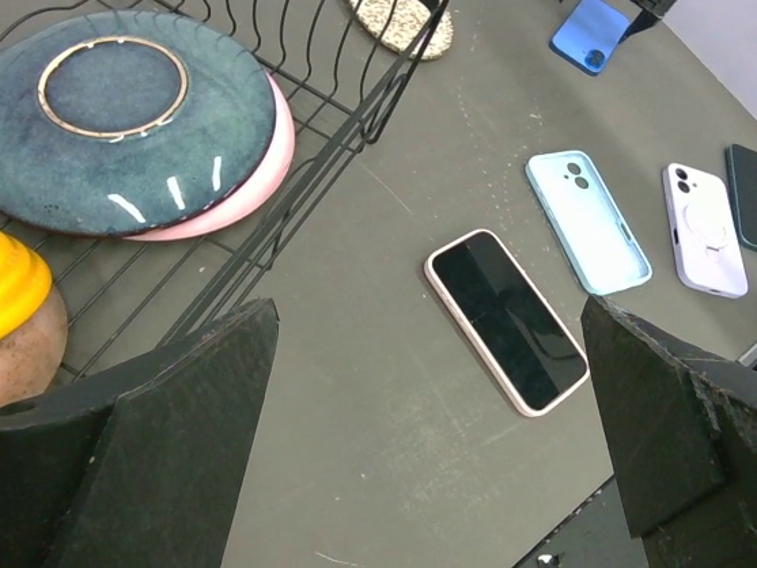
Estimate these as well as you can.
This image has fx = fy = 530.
Tell me how far the end effector's fingertips are from the light-blue phone case located at <602, 249>.
1: 39.1 cm 2: 147.8 cm 3: 76.1 cm 4: 20.2 cm
Answer: 1: 39.1 cm
